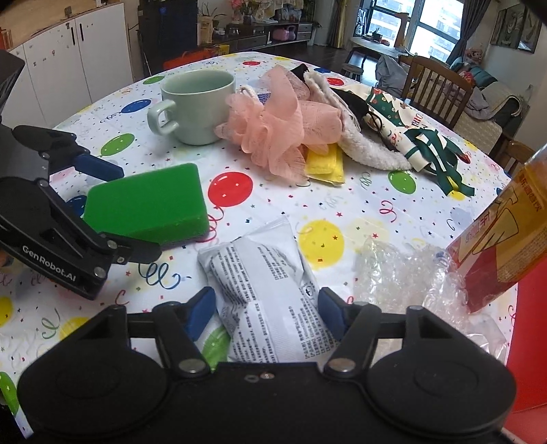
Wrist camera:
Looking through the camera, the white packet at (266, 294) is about 139 mm away.
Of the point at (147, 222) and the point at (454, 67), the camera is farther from the point at (454, 67).
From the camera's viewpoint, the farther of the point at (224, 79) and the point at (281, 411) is the point at (224, 79).
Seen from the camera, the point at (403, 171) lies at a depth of 298 mm.
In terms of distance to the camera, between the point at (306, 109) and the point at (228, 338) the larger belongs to the point at (306, 109).
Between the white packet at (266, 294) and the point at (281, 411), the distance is 96 mm.
